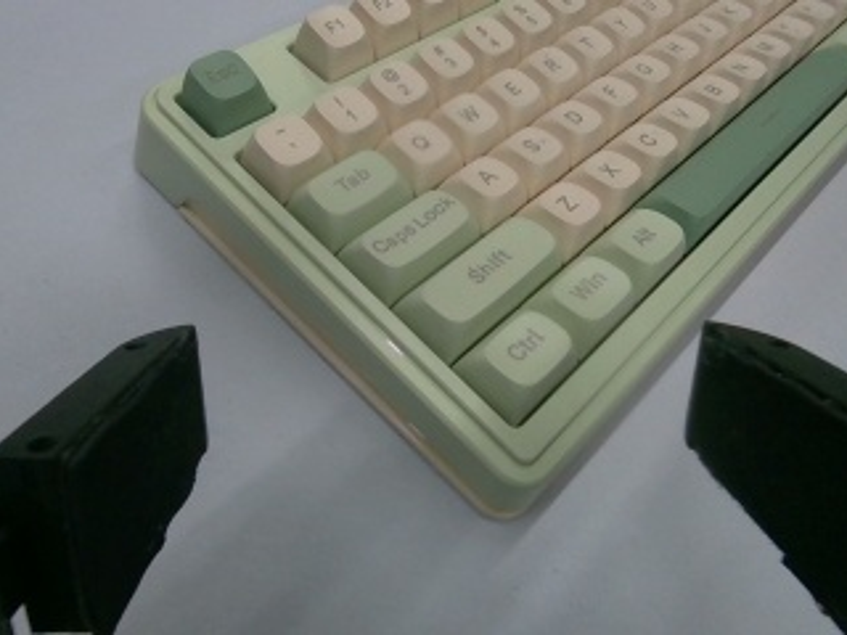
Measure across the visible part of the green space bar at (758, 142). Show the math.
Real size ~ 1.7 cm
Opposite edges: (736, 120), (777, 161)
Size in pixels = sqrt((777 - 736)**2 + (161 - 120)**2) = 58 px
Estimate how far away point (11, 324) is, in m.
0.147
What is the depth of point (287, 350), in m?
0.148
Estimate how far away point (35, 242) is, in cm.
16.2
